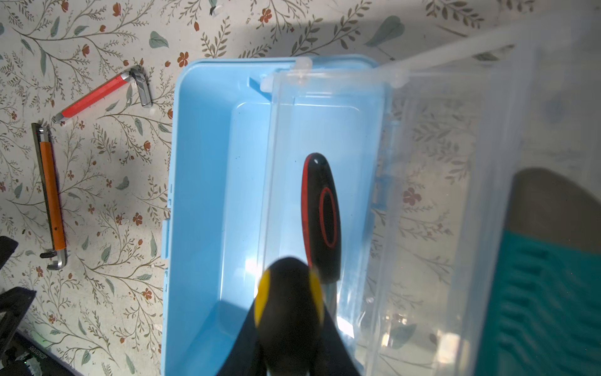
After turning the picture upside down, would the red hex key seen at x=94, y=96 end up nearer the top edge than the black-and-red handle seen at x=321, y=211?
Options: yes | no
no
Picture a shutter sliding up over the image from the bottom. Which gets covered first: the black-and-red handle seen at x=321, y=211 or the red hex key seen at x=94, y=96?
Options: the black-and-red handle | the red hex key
the black-and-red handle
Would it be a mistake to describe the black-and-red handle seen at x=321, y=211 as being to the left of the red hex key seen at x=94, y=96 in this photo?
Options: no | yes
yes
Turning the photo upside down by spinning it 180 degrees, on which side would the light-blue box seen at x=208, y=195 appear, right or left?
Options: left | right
right
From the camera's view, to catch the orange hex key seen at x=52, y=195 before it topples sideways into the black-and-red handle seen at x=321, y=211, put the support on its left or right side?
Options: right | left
right
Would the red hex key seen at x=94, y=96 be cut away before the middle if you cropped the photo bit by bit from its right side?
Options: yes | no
no
